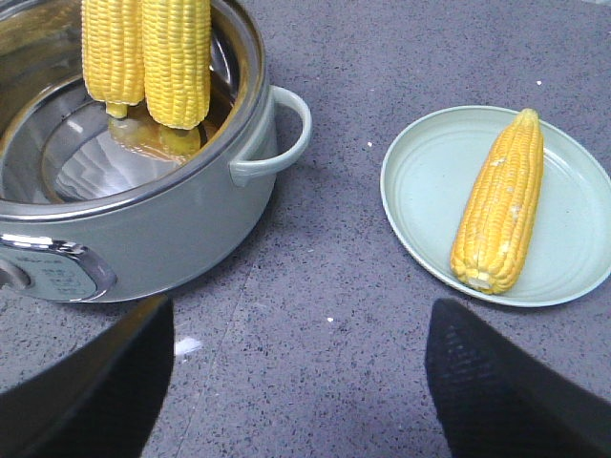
1. Distance between end-effector fingertips and the pot in inches?
7.1 in.
2. Is the green plate at a distance of less than 6.2 in from the tips of the gripper fingers? (yes/no)
No.
